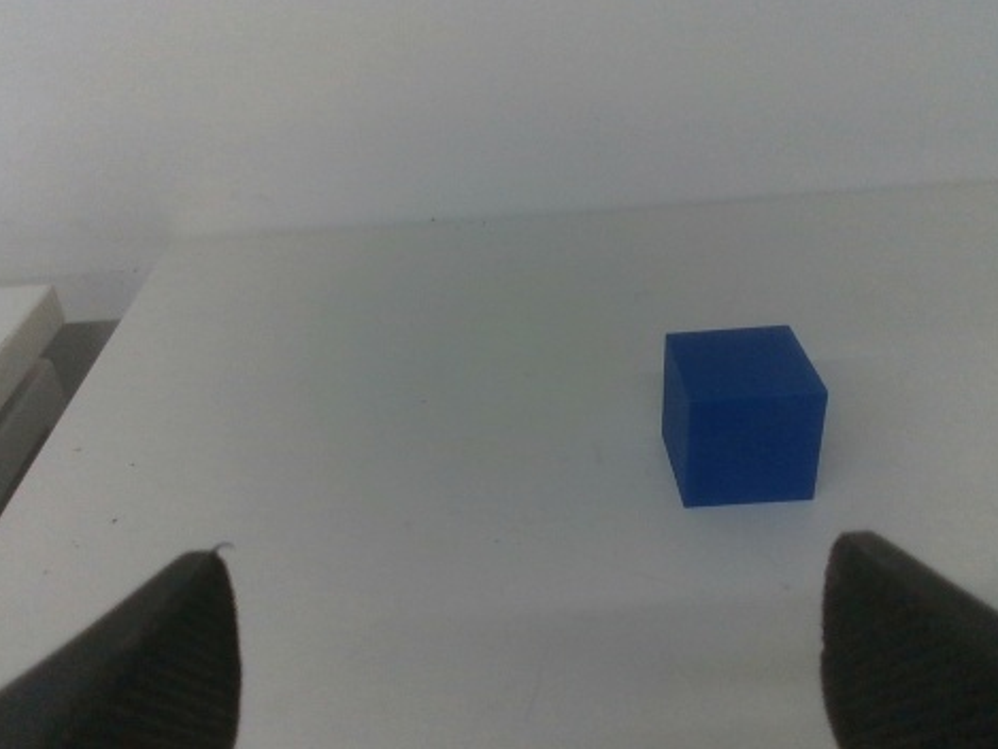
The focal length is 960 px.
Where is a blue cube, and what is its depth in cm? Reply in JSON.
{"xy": [745, 396], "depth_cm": 34.8}
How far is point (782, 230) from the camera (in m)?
0.575
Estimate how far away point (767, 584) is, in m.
0.336
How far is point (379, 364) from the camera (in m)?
0.474
